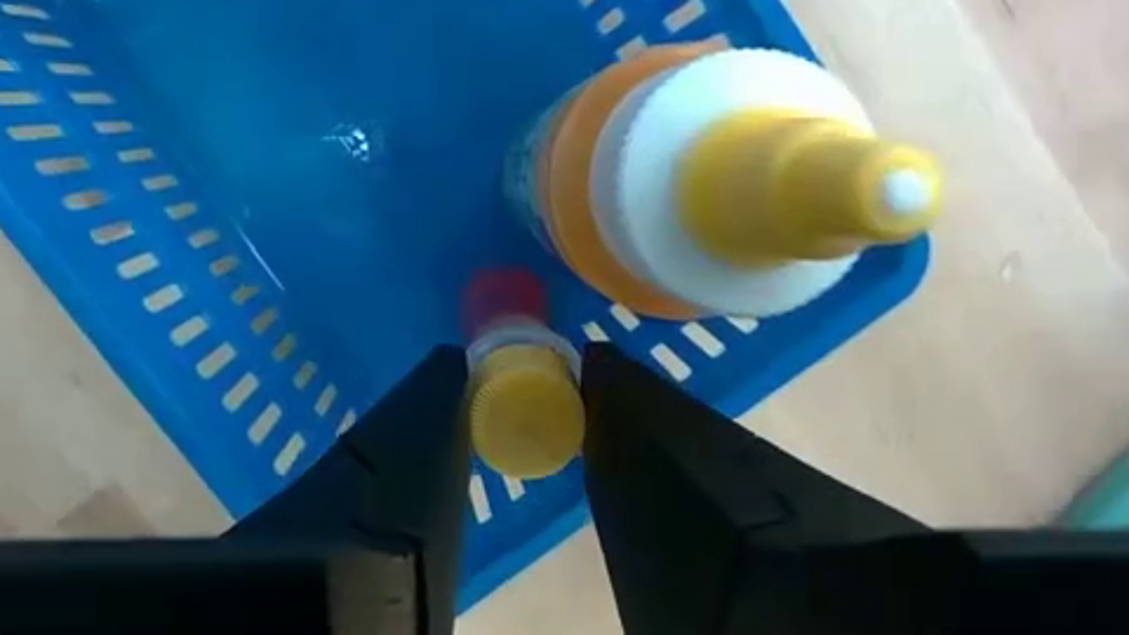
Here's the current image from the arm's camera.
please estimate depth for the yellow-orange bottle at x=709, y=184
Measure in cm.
About 7.0cm
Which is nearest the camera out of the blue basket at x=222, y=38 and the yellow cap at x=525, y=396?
The yellow cap
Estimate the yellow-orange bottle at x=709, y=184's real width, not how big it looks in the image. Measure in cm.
About 3.6cm
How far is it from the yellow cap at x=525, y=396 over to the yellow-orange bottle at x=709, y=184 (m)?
About 0.038m
